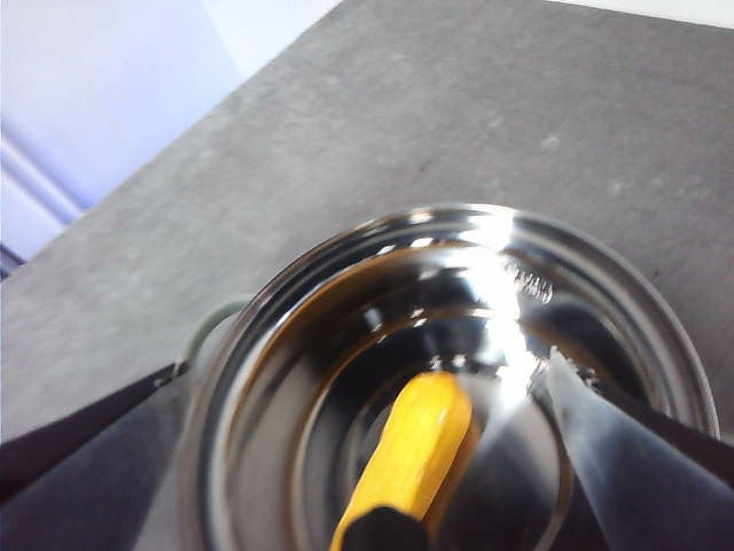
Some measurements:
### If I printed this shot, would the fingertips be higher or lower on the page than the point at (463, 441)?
higher

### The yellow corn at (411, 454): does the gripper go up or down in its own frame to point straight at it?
down

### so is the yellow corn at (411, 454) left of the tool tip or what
no

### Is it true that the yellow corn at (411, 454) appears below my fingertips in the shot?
yes

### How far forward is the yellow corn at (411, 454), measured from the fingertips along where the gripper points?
about 4.1 inches

